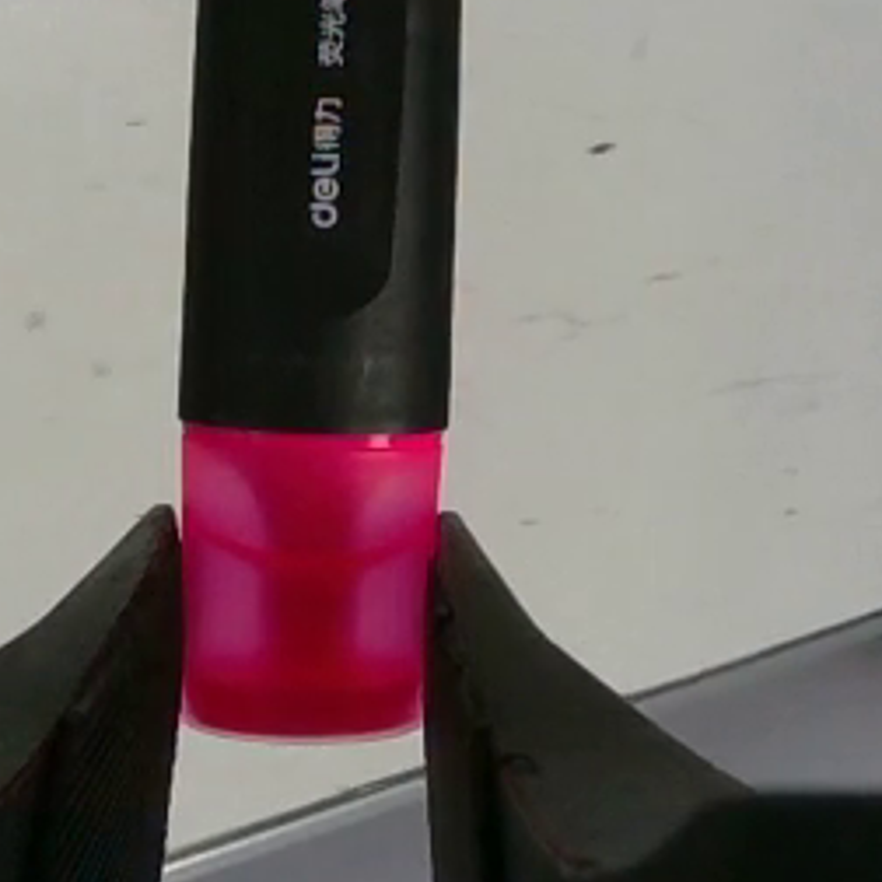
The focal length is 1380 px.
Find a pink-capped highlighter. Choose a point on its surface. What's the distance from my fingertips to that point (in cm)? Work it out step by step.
Where the fingertips would meet: pixel (306, 538), depth ≈ 14.9 cm
Pink-capped highlighter: pixel (320, 208), depth ≈ 13.6 cm
Ahead = object depth - fingertip depth = 13.6 - 14.9 = -1.3 cm
Right of the fingertips ≈ 0.2 cm
Down from the fingertips ≈ -3.4 cm
Total distance = √(ahead² + right² + down²) = √((-1.3)² + 0.2² + (-3.4)²) = 3.6 cm
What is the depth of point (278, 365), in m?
0.135
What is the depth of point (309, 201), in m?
0.136
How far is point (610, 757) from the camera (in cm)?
8.2
